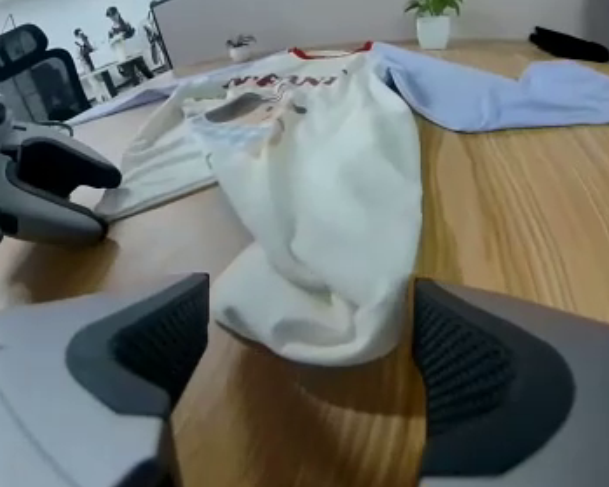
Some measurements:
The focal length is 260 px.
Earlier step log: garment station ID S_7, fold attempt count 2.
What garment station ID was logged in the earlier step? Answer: Station S_7
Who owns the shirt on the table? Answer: I can't tell who owns the shirt from the photo.
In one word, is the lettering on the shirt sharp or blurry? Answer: Blurry
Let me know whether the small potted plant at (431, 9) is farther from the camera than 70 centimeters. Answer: no
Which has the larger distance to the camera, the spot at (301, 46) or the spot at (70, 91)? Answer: the spot at (70, 91)
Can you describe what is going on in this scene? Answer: A long-sleeved shirt with a cream body and light blue sleeves is laid out on a wooden table, with its lower part bunched up between the jaws of a gripper. Another gripper is visible at the left. Potted plants stand behind the shirt, and a room with dark seating and other equipment is in the background.
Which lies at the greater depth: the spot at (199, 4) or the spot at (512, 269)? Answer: the spot at (199, 4)
